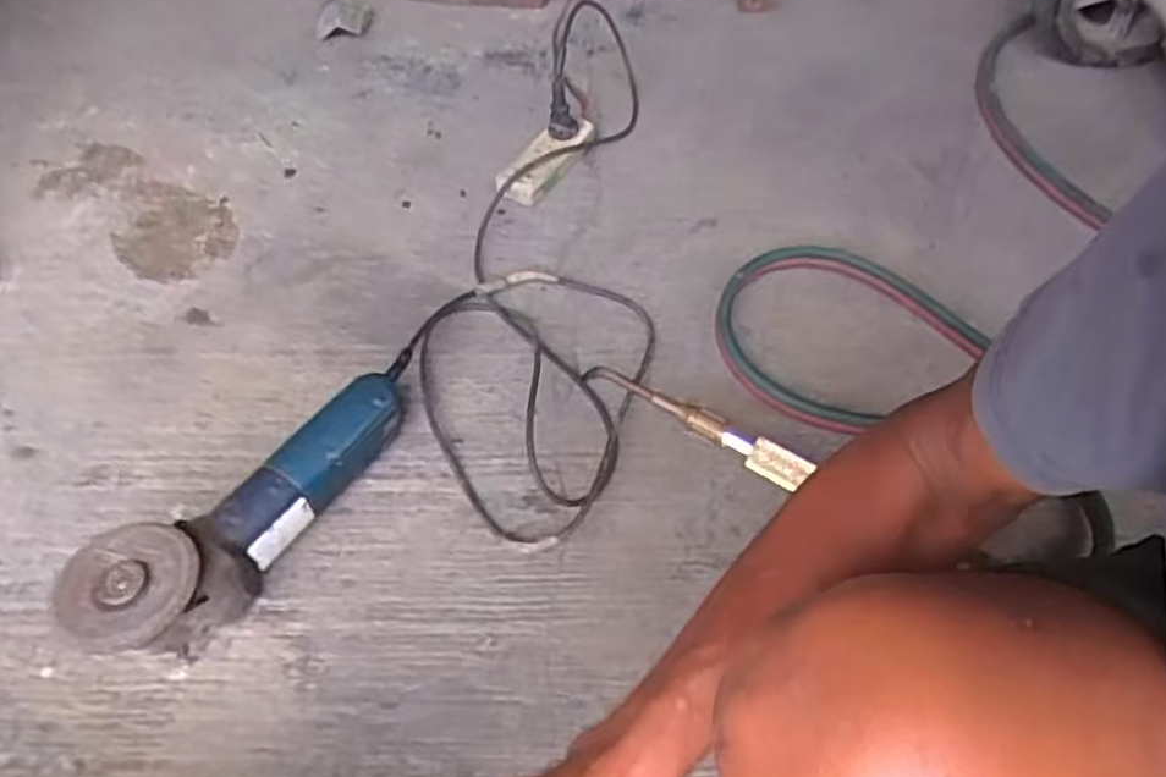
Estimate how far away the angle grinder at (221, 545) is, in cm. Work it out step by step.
Edges: (58, 625), (404, 415)
Actual size ≈ 31.5 cm
Size in pixels = √((404 − 58)² + (625 − 415)²) = 405 px
Focal length ≈ 880 px
Distance from the camera = focal length × actual size ÷ size in pixels = 880 × 31.5 ÷ 405 = 68.4 cm
